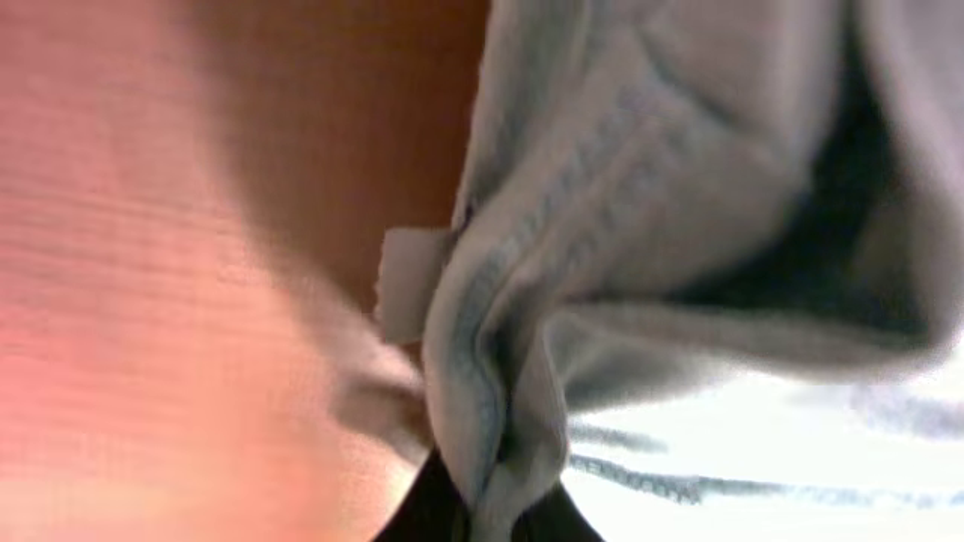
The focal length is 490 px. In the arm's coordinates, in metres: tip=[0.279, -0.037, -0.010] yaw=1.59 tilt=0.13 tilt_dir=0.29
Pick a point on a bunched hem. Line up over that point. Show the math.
Bunched hem: at (497, 393)
Going straight down, the gripper lands at: (479, 423)
Gap right in the picture ≈ 0.003 m
Gap up in the picture ≈ 0.010 m
Picture right, in the arm's axes = (cos(yaw), sin(yaw)) = (cos(1.59), sin(1.59)) = (-0.019, 1.000)
Picture up, in the arm's axes = (-sin(yaw), cos(yaw)) = (-1.000, -0.019)
Move = gap right × picture right + gap up × picture up = 0.003 × (-0.019, 1.000) + 0.010 × (-1.000, -0.019) = (-0.010, 0.003) m
New position = tip + move = (0.279, -0.037) + (-0.010, 0.003) = (0.269, -0.034) m
Length of the move = √((-0.010)² + 0.003²) = 0.010 m
Lined up already (within 0.02 m)? 0.010 < 0.02, so yes
